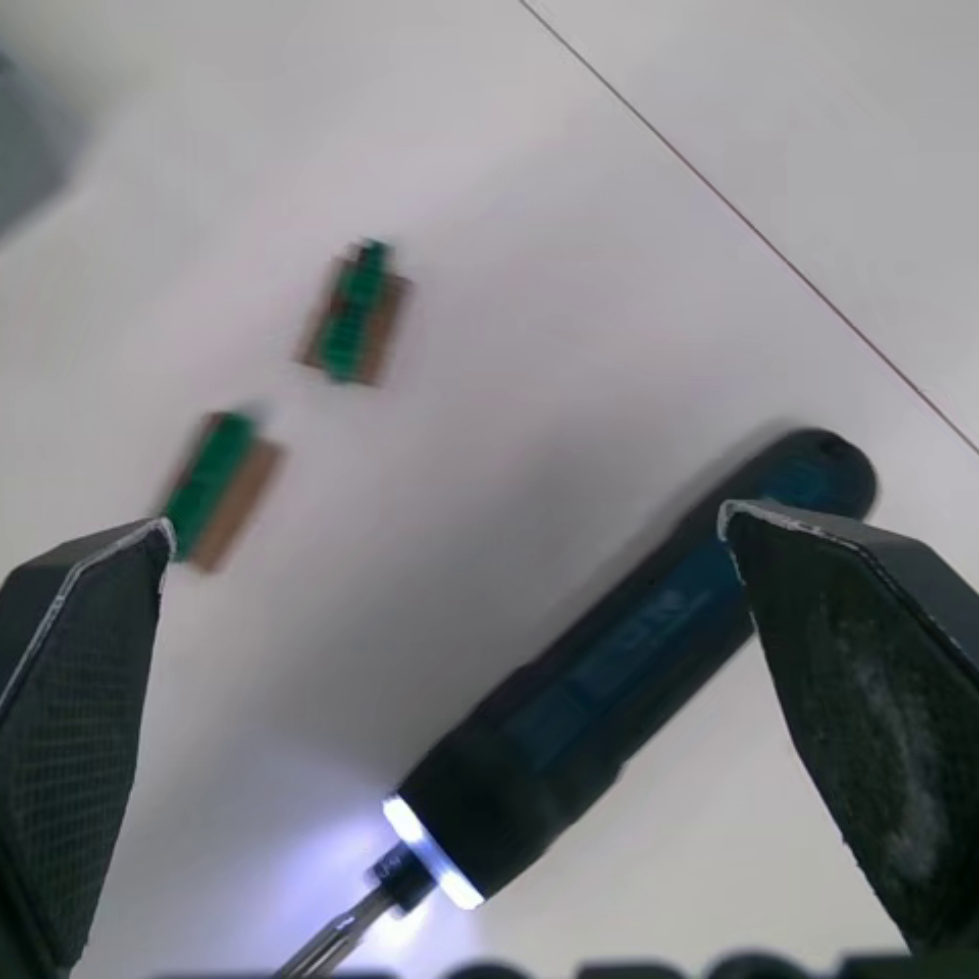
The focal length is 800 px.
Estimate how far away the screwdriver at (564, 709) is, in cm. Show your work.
Physical span: about 3.5 cm
Edges: (522, 667), (621, 766)
Apparent span = sqrt((621 - 522)^2 + (766 - 667)^2) = 140 px
Depth = focal length * physical span / apparent span = 800 * 3.5 / 140 = 20.0 cm
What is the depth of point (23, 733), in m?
0.063
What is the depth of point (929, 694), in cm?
6.5
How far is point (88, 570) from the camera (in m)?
0.077
